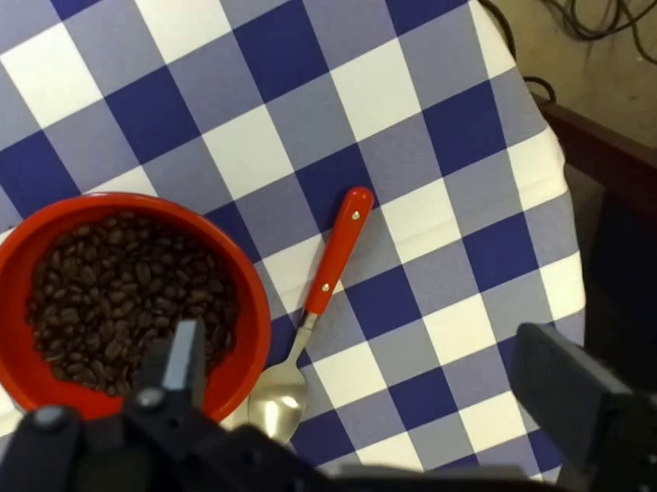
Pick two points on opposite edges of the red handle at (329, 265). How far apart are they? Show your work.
Real size ≈ 8.9 cm
Edge pixels: (310, 312), (364, 187)
Size in the image = √((364 - 310)² + (312 - 187)²) = 136 px
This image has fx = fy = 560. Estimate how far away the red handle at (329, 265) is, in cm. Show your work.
Distance = focal length × real size / size in the image = 560 × 8.9 / 136 = 36.6 cm
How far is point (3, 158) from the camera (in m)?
0.339
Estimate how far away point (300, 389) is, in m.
0.403
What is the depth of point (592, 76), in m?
1.131
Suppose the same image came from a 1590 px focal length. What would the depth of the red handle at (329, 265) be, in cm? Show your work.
Distance = focal length × real size / size in the image = 1590 × 8.9 / 136 = 104.1 cm
